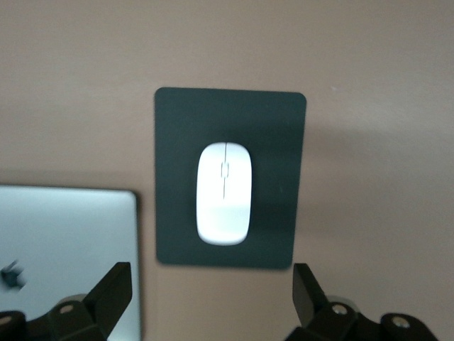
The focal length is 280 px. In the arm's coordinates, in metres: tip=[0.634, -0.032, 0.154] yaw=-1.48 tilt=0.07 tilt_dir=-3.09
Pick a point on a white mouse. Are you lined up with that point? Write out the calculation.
White mouse: at (224, 192)
Where the gripper would land: (220, 211)
Error right in the picture ≈ 0.005 m
Error up in the picture ≈ 0.022 m
Picture right, in the arm's axes = (cos(yaw), sin(yaw)) = (cos(-1.48), sin(-1.48)) = (0.091, -0.996)
Picture up, in the arm's axes = (-sin(yaw), cos(yaw)) = (0.996, 0.091)
Move = error right × picture right + error up × picture up = 0.005 × (0.091, -0.996) + 0.022 × (0.996, 0.091) = (0.022, -0.003) m
Goal = tip + move = (0.634, -0.032) + (0.022, -0.003) = (0.656, -0.035) m
Distance to move = √(0.022² + (-0.003)²) = 0.022 m
Lined up (within 0.02 m)? 0.022 ≥ 0.02, so no
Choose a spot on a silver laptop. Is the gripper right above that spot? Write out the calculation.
Silver laptop: at (64, 228)
Where the gripper would land: (220, 211)
Error right in the picture ≈ -0.178 m
Error up in the picture ≈ -0.019 m
Picture right, in the arm's axes = (cos(yaw), sin(yaw)) = (cos(-1.48), sin(-1.48)) = (0.091, -0.996)
Picture up, in the arm's axes = (-sin(yaw), cos(yaw)) = (0.996, 0.091)
Move = error right × picture right + error up × picture up = -0.178 × (0.091, -0.996) + (-0.019) × (0.996, 0.091) = (-0.035, 0.176) m
Goal = tip + move = (0.634, -0.032) + (-0.035, 0.176) = (0.599, 0.144) m
Distance to move = √((-0.035)² + 0.176²) = 0.179 m
Lined up (within 0.02 m)? 0.179 ≥ 0.02, so no
